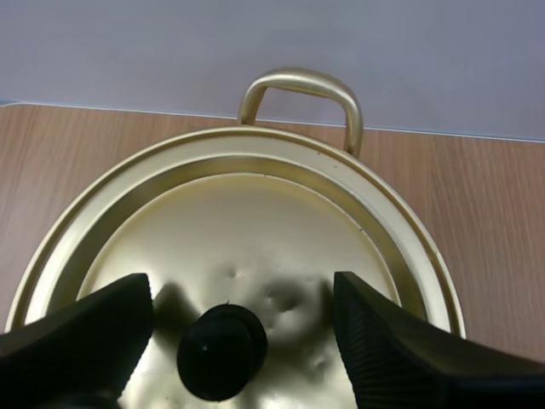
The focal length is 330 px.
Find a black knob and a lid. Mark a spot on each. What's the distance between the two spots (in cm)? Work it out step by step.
Black knob: at (222, 351), depth ~ 9.8 cm
Lid: at (256, 221), depth ~ 13.5 cm
Gap in the image plane ~ 3.7 cm
Depth gap = 13.5 - 9.8 = 3.7 cm
Distance = sqrt(gap in the image plane**2 + depth gap**2) = sqrt(3.7**2 + 3.7**2) = 5.2 cm
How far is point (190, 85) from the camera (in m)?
0.193
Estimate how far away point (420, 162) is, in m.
0.214
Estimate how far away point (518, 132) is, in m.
0.209
